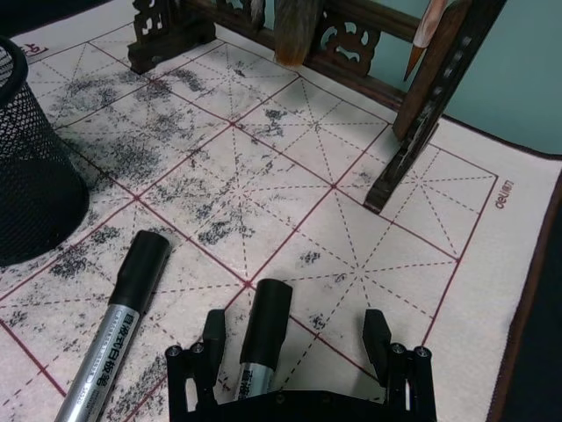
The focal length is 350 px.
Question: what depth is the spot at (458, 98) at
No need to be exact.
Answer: 31 centimeters.

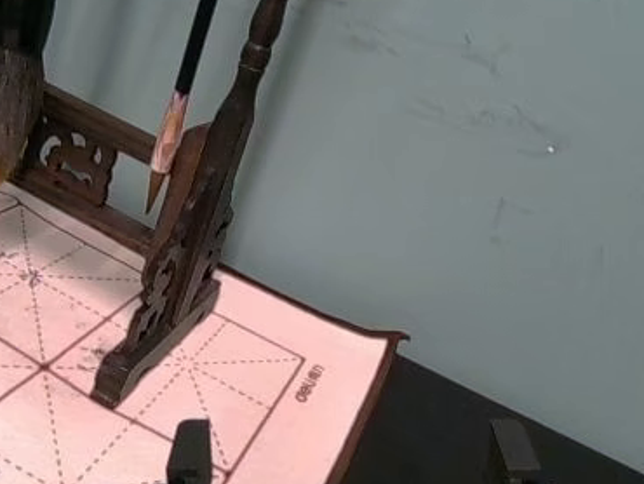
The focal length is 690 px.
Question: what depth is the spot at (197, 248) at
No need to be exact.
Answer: 32 centimeters.

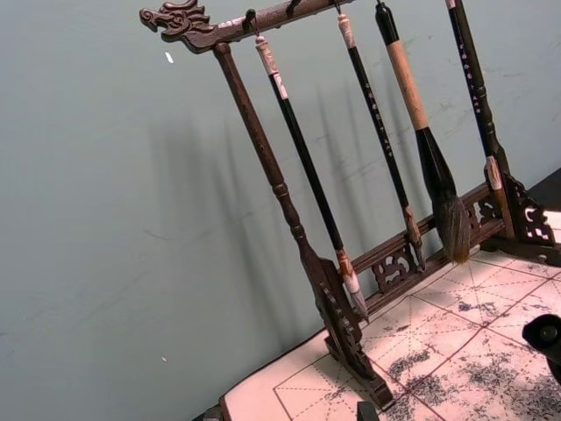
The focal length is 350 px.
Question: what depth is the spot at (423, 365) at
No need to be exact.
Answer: 34 centimeters.

